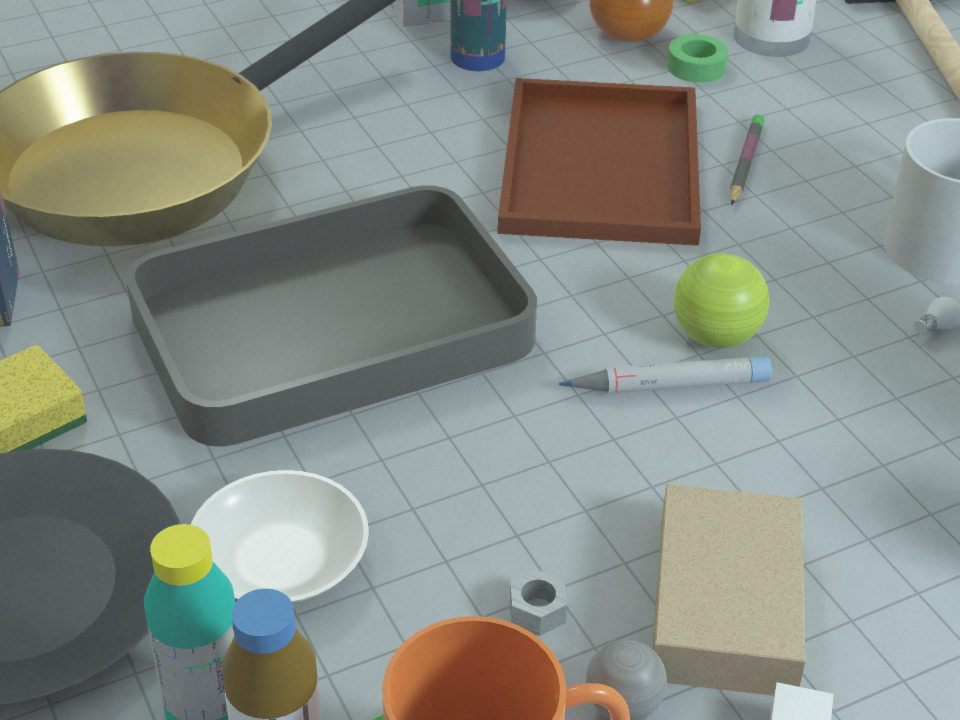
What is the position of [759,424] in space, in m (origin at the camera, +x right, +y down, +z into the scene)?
(0.188, 0.043, 1.065)

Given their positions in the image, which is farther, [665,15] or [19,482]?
[665,15]

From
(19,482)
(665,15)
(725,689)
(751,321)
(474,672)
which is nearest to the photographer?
(474,672)

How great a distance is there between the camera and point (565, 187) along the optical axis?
1.269 meters

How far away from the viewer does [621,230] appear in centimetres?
121.4

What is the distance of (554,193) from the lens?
1.262 metres

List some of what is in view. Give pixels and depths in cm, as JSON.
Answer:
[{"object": "pencil", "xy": [746, 157], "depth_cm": 129.2}, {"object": "pan", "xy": [143, 137], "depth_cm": 131.5}]

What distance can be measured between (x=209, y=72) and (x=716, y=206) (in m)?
0.438

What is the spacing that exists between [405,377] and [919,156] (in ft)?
1.440

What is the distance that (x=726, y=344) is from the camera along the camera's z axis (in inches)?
43.31

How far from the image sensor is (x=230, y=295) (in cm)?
115.9

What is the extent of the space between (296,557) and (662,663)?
9.32 inches

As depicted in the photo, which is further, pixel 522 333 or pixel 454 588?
pixel 522 333

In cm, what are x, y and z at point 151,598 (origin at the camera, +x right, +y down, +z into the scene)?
(-16.9, 12.3, 81.2)

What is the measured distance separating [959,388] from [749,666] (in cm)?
32.0

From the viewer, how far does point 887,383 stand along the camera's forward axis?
1.098 meters

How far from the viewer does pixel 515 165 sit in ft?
4.239

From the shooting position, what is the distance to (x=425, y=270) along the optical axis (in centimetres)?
118.4
